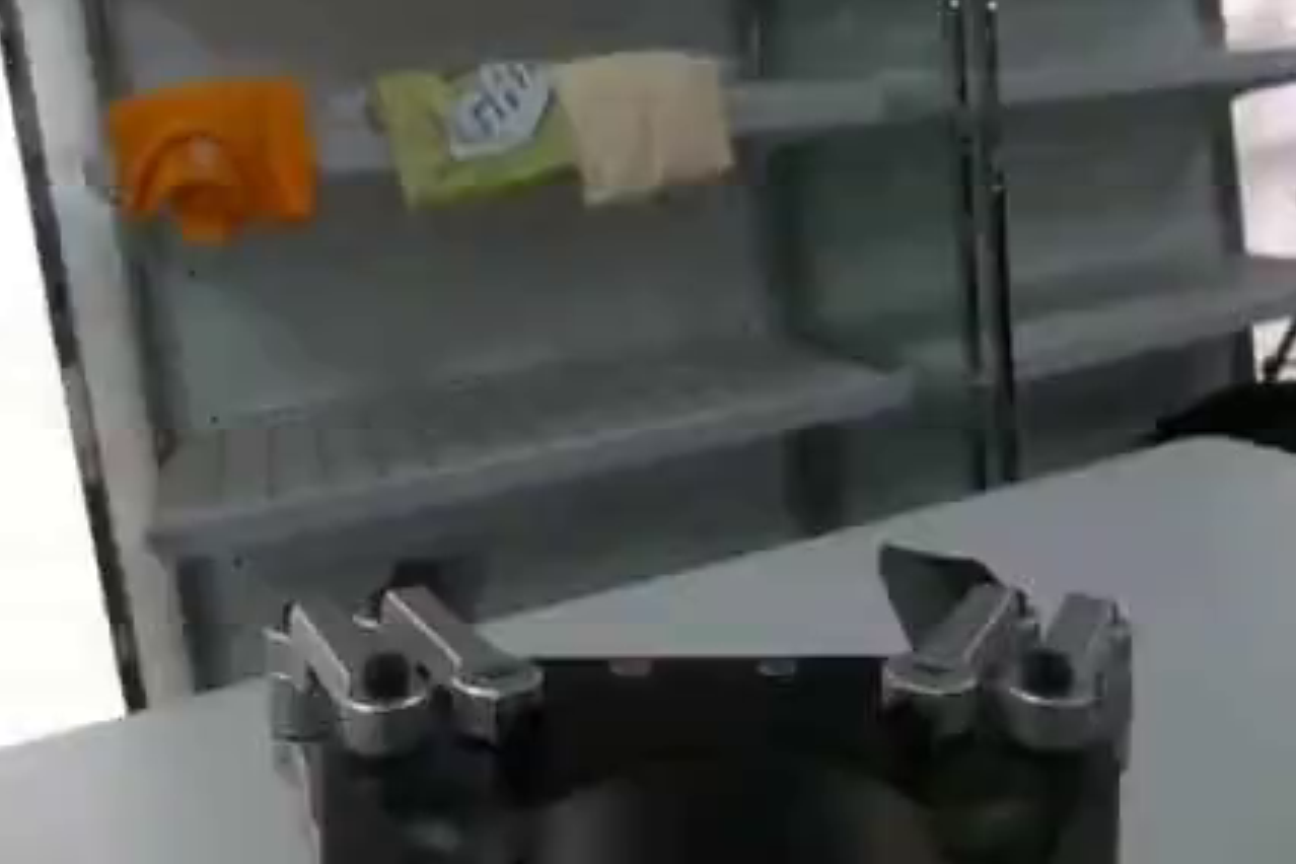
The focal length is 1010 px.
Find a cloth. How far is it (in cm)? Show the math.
Pixel: (211, 138)
Endpoints: (118, 173), (311, 148)
Apparent span = √((311 − 118)² + (173 − 148)²) = 195 px
Real span ≈ 17.8 cm
Depth = focal length × real span / apparent span = 1010 × 17.8 / 195 = 92.2 cm
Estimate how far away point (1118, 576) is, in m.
0.543
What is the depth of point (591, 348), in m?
1.511
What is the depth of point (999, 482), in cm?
119.6
